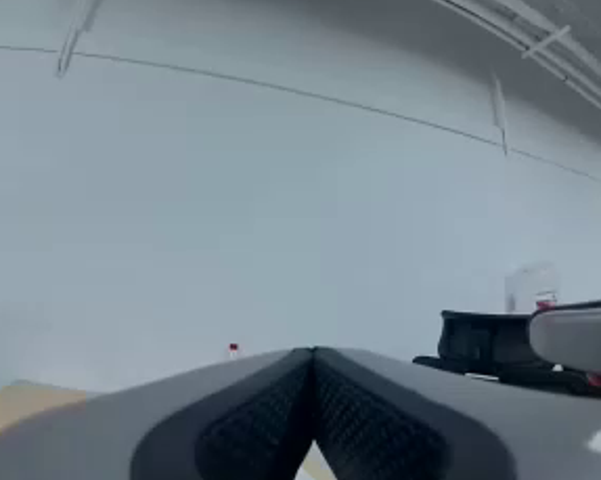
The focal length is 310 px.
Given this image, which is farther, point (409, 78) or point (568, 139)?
point (568, 139)

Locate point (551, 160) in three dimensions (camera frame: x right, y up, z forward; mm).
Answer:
(2155, 628, 2196)

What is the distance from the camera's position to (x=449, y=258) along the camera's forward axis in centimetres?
163.6

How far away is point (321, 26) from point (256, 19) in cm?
39.2

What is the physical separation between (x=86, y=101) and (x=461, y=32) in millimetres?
2650

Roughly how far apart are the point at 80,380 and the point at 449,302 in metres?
1.71

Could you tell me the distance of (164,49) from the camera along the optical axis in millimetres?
1261

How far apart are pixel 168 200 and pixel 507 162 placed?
217.4 centimetres

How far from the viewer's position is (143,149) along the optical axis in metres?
1.19

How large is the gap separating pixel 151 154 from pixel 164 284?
52.6 cm

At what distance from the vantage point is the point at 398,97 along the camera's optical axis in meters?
1.69

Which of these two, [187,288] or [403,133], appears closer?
[187,288]

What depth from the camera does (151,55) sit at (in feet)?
4.07

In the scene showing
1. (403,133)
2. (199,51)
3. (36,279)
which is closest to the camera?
(36,279)

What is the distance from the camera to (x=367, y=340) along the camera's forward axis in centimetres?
141.1

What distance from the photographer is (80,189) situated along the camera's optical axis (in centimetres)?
109.7

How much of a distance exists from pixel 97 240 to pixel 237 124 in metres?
0.76

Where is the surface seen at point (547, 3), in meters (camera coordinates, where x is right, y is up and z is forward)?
(2.280, 2.110, 1.924)

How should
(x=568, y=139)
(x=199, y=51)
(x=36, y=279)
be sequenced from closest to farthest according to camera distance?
(x=36, y=279), (x=199, y=51), (x=568, y=139)

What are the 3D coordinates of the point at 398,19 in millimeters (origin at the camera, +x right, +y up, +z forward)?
(679, 1511, 1802)

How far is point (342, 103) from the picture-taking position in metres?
1.54

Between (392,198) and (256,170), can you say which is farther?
(392,198)

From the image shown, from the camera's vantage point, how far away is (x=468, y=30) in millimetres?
2080
